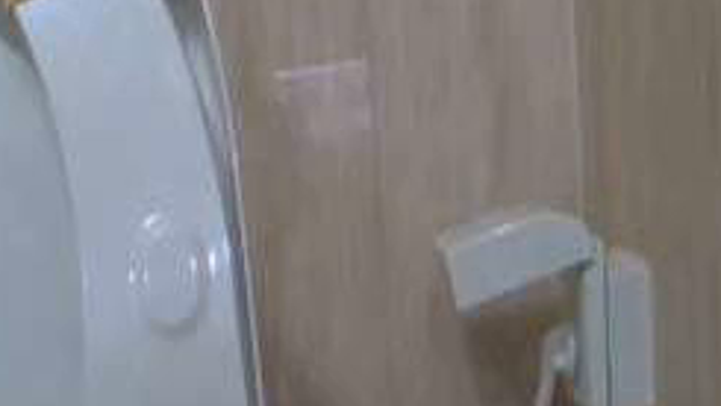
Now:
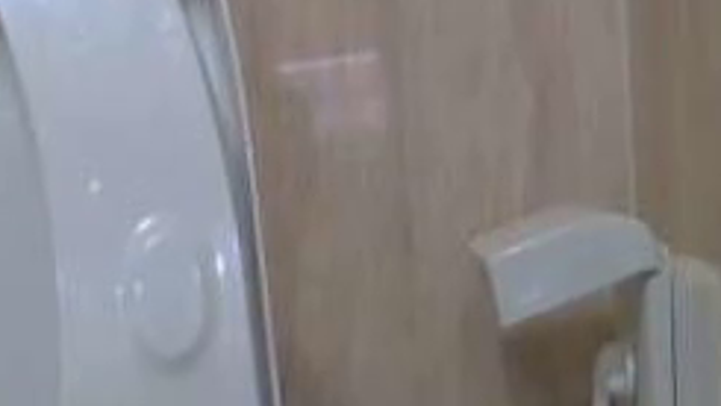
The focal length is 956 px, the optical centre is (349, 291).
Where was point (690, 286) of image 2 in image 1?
[621, 276]
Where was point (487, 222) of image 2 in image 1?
[451, 217]
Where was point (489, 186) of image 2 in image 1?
[452, 188]
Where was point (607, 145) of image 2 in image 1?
[556, 152]
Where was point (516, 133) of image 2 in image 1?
[476, 141]
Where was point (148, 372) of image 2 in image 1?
[153, 339]
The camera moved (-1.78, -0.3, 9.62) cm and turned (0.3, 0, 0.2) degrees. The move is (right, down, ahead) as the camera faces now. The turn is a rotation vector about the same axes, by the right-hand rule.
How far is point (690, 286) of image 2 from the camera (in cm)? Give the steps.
Same point in image 1: (621, 276)
Lens distortion: small
Corrected for the turn = (621, 276) rotated by (-0.3, 0, -0.2) degrees = (621, 280)
Parallax in x = 621 - 690 = -69 px
Pixels from centre = 621 - 349 = 272 px
Depth = (focal length * move right - pixels from centre * move ahead) / parallax = (956 * (-1.78) - 272 * 9.62) / (-69) = (-1701.68 - 2616.64) / (-69) = -4318.32 / (-69) = 62.6 cm
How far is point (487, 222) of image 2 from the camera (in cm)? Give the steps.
Same point in image 1: (451, 217)
Lens distortion: small, but non-square pixels can throw off triangulation
Depth by eye ~ 71.1 cm
